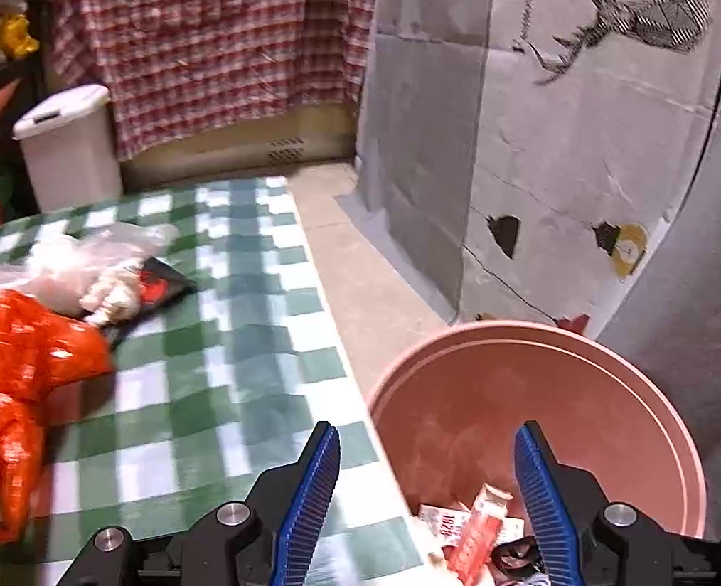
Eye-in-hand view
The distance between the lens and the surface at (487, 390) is 14.3 inches.
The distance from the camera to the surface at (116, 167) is 35.4 inches.
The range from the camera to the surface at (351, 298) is 31.6 inches.
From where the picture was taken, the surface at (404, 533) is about 7.0 inches away.
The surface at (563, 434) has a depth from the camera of 14.2 inches.
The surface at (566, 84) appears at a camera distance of 15.2 inches.
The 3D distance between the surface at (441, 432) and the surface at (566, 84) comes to 14.7 inches.
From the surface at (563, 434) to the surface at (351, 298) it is 19.7 inches.
